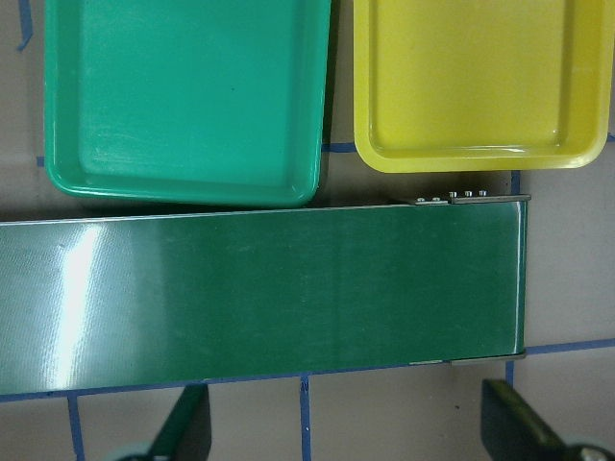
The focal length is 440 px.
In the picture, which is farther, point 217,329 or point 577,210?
point 577,210

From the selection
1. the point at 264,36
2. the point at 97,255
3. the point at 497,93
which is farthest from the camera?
the point at 497,93

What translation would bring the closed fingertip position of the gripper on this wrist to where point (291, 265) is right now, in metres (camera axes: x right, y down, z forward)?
(-0.030, -0.026, 0.240)

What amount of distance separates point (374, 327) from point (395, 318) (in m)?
0.022

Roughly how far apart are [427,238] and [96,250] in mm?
292

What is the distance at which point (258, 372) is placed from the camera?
1.339 ft

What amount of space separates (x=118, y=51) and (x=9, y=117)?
123 mm

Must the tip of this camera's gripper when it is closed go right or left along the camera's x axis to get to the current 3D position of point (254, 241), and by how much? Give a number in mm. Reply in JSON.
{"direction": "left", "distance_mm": 63}

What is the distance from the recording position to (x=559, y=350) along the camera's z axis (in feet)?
1.691

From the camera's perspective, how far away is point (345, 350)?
414mm

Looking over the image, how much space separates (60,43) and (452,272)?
16.29 inches

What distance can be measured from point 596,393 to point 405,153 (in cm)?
37.5

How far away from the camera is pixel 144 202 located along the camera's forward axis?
1.453 feet

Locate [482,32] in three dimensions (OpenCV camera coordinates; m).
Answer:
(0.173, -0.199, 0.451)

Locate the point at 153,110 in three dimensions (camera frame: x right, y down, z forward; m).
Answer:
(-0.156, -0.114, 0.432)

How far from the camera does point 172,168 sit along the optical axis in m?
0.441

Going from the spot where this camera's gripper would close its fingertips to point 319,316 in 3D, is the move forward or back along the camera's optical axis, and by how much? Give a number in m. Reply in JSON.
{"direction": "forward", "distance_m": 0.249}

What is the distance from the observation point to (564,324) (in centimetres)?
51.1

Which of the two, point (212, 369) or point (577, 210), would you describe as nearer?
point (212, 369)

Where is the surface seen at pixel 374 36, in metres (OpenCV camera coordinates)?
(0.061, -0.189, 0.441)

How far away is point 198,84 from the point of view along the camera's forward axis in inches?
17.02

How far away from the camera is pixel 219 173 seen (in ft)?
1.465

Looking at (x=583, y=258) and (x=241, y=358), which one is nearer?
(x=241, y=358)

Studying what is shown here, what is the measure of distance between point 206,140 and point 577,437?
1.817ft

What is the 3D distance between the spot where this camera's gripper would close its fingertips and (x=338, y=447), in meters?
0.392

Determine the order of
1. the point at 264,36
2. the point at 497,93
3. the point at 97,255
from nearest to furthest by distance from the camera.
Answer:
the point at 97,255 → the point at 264,36 → the point at 497,93

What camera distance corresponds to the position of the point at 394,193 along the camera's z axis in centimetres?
47.1
